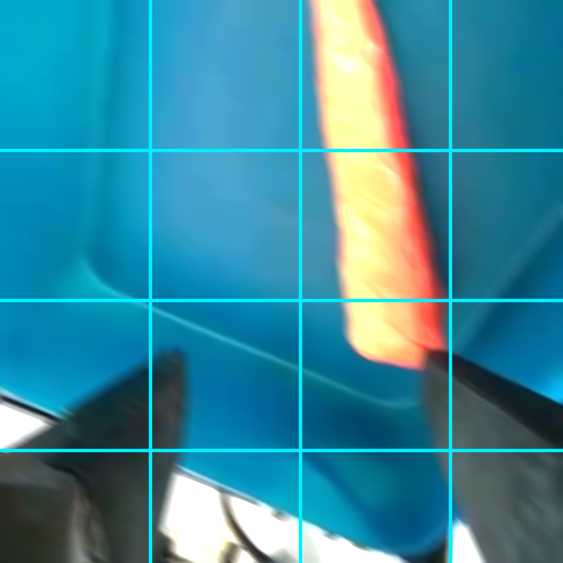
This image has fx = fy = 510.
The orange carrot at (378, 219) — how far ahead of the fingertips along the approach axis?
60 millimetres
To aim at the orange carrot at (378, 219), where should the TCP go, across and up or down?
28 millimetres to the right; 21 millimetres up
